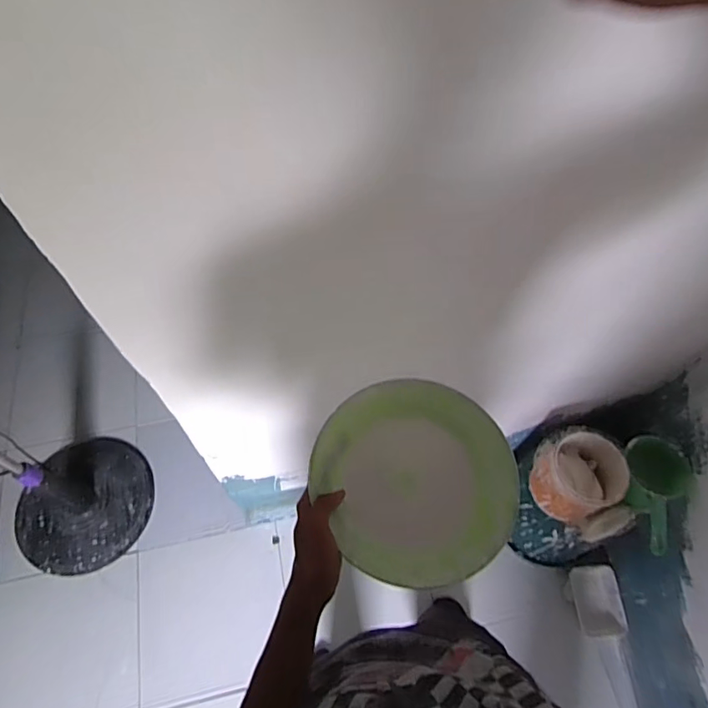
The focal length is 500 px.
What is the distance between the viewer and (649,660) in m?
1.32

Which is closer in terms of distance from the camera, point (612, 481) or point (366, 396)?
point (366, 396)

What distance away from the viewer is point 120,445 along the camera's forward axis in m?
1.63

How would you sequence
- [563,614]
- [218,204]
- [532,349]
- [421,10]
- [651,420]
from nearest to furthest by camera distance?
[421,10]
[218,204]
[532,349]
[651,420]
[563,614]

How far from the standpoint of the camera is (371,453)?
548 millimetres

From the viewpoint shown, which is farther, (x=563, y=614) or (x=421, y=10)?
(x=563, y=614)

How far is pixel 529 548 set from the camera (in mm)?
1401

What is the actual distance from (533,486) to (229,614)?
935 mm

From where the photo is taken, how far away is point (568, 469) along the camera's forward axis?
1136 mm

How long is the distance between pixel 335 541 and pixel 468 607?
1154 millimetres

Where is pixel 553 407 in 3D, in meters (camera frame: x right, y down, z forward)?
(0.472, 0.125, 1.173)

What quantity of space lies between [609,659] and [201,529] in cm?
123.4

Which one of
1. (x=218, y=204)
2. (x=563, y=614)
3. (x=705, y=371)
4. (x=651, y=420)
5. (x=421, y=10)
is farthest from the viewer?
(x=563, y=614)

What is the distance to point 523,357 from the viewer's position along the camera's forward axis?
3.300 ft

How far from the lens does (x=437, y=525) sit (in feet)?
1.72

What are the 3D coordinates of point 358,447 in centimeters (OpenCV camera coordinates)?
(0.5, 10.3, 54.9)

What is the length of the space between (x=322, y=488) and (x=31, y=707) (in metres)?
1.42

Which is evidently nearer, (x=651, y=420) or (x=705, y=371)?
(x=705, y=371)

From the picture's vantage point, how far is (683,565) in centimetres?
116.8

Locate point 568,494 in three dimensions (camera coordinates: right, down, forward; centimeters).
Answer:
(46.4, 30.3, 107.1)

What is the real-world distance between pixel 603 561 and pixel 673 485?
1.451ft

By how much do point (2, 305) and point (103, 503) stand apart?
77.2cm

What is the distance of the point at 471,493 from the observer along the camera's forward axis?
53.2 centimetres
